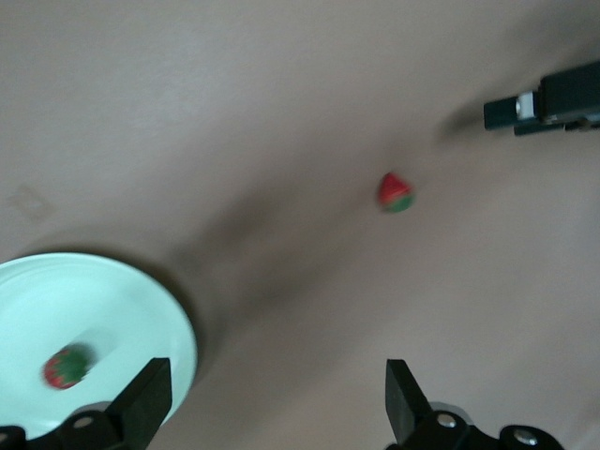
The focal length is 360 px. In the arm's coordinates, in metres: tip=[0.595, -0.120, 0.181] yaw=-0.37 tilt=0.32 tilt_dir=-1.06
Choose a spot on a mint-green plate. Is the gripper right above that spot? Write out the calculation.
Mint-green plate: at (103, 309)
Spot straight below the gripper: (241, 242)
Gap right in the image ≈ -0.125 m
Gap up in the image ≈ -0.048 m
Image right, in the arm's axes = (cos(yaw), sin(yaw)) = (cos(-0.37), sin(-0.37)) = (0.932, -0.362)
Image up, in the arm's axes = (-sin(yaw), cos(yaw)) = (0.362, 0.932)
Move = gap right * image right + gap up * image up = -0.125 * (0.932, -0.362) + (-0.048) * (0.362, 0.932) = (-0.134, 0.001) m
Target = tip + move = (0.595, -0.120) + (-0.134, 0.001) = (0.461, -0.119) m
Length of the move = sqrt((-0.134)^2 + 0.001^2) = 0.134 m
Lined up (within 0.02 m)? 0.134 >= 0.02, so no
